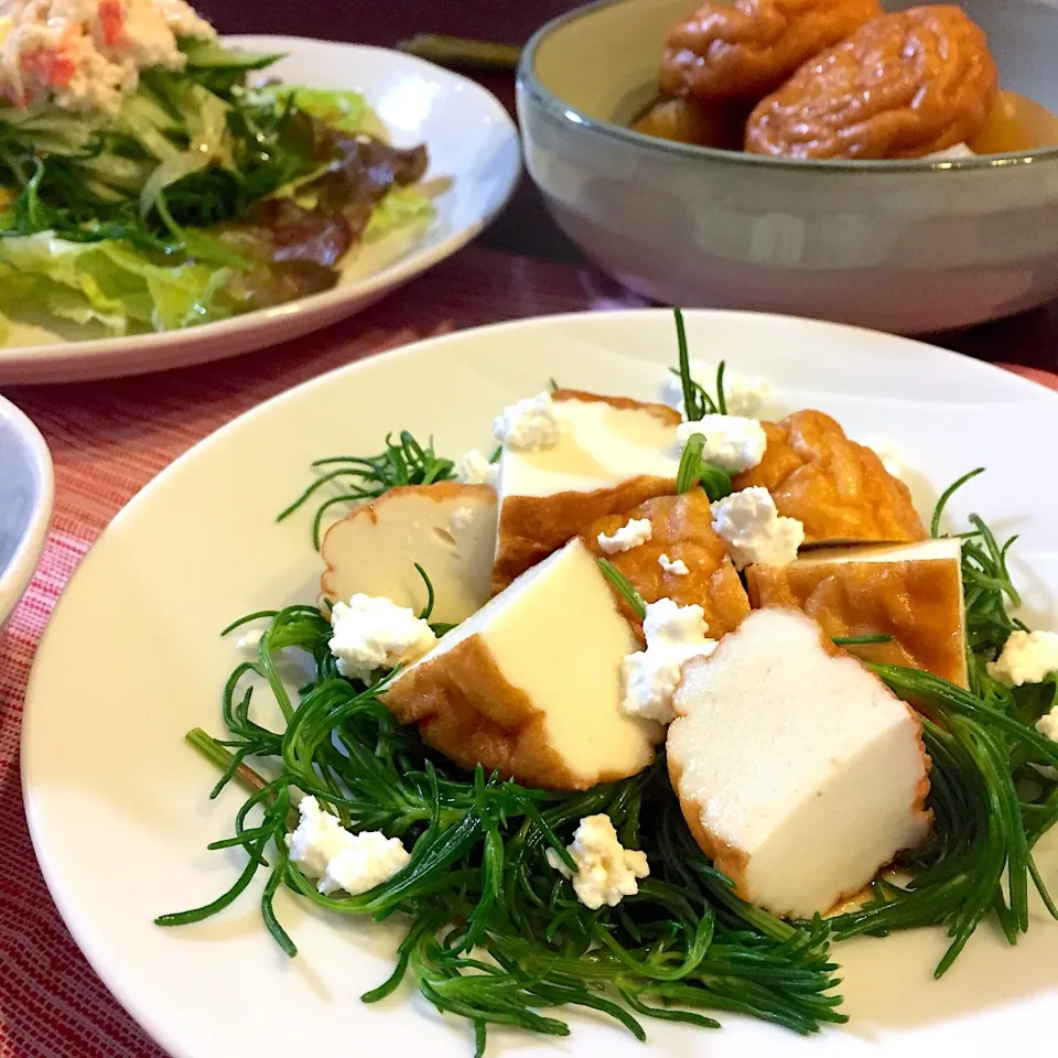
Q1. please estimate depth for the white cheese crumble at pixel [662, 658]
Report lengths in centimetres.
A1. 30.1 cm

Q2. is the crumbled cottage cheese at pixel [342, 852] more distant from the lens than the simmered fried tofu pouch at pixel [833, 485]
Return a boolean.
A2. False

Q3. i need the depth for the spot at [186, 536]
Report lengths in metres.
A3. 0.332 m

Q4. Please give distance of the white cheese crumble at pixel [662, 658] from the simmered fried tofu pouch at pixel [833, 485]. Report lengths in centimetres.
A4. 5.7 cm

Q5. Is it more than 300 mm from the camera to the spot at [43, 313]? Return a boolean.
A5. True

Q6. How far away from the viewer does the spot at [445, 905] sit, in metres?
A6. 0.286 m

